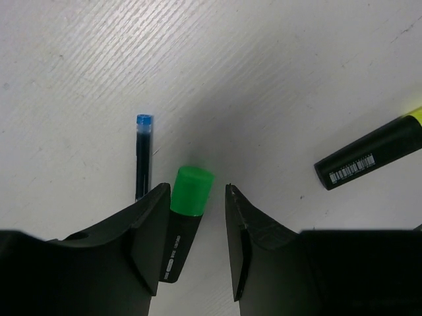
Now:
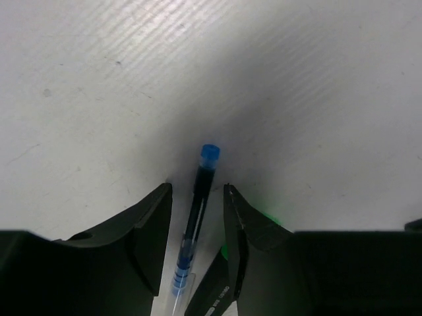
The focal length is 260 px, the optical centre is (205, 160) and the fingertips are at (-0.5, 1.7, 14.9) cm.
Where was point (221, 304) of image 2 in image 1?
[177, 255]
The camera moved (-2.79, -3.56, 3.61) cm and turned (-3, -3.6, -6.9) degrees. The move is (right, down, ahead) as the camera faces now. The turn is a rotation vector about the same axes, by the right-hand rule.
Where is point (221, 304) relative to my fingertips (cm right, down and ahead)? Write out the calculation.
Match in image 1: (177, 255)
Lens distortion: small
Without the rotation = (177, 255) rotated by (3, 3.6, 6.9) degrees = (184, 236)
Shift in y = 236 - 304 = -68 px
Pixels from centre = 236 - 160 = 76 px
Depth = (focal length × move down - pixels from centre × move ahead) / shift = (260 × (-3.56) - 76 × 3.61) / (-68) = (-925.6 - 274.36) / (-68) = -1199.96 / (-68) = 17.6 cm
Right of the camera ≈ 1.0 cm
Down from the camera ≈ 9.9 cm
From the fingertips = (right, down, depth) - fingertips = (1.0, 9.9, 17.6) - (-0.5, 1.7, 14.9) = (1.5, 8.2, 2.7) cm
If I closed now, would that point be between the fingertips? no
